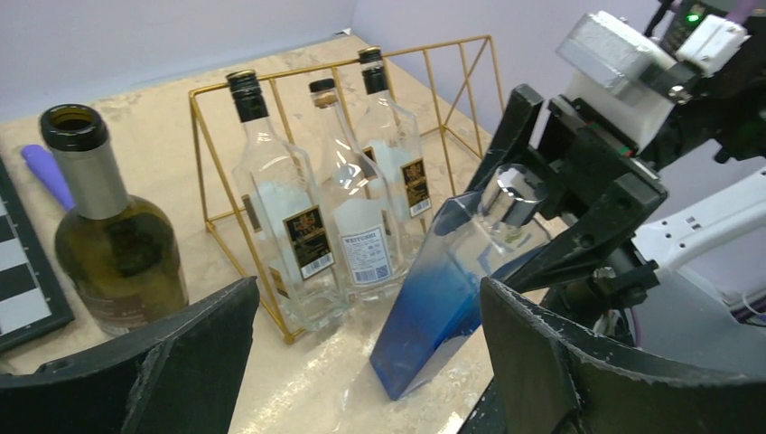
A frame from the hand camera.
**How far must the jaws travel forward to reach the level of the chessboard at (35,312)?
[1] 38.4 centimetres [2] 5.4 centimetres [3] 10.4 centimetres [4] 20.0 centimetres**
3

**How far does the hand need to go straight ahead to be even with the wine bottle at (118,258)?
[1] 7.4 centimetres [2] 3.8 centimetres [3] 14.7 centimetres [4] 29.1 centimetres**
1

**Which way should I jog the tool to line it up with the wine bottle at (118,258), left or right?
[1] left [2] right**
1

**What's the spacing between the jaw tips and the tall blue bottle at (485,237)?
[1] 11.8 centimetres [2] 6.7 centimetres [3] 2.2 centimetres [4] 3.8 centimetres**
1

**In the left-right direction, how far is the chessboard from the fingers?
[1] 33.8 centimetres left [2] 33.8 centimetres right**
1

